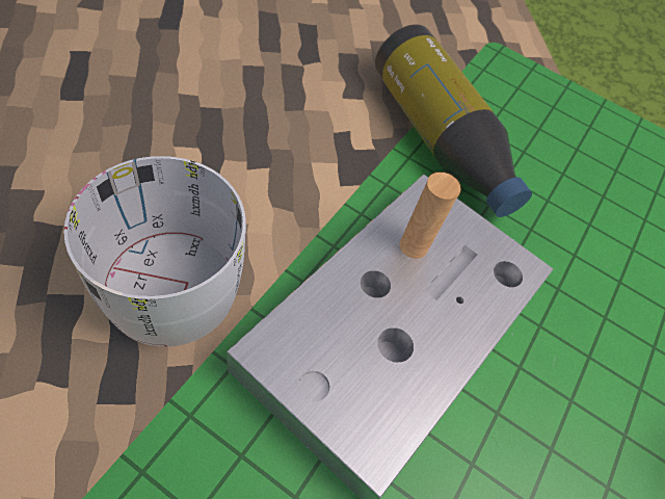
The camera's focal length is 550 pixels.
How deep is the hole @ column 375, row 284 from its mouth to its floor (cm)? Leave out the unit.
2
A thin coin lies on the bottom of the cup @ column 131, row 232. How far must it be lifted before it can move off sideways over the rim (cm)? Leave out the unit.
7
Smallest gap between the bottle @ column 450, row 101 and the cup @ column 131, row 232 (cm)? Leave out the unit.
17
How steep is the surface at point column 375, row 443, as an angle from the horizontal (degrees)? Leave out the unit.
0
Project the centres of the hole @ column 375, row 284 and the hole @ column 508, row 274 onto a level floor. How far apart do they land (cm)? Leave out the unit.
9
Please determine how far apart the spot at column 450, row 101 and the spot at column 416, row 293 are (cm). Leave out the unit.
16
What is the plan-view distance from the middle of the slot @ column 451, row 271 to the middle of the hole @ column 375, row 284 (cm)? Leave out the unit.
5
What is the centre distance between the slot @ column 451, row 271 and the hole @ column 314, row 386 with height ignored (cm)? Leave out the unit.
12
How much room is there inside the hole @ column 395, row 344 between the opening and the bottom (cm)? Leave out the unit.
2
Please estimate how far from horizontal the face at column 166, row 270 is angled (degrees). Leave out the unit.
0
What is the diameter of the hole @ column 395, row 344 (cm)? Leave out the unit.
2
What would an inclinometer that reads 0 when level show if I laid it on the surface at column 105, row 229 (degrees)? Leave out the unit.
85
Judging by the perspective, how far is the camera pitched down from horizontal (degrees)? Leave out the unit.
56
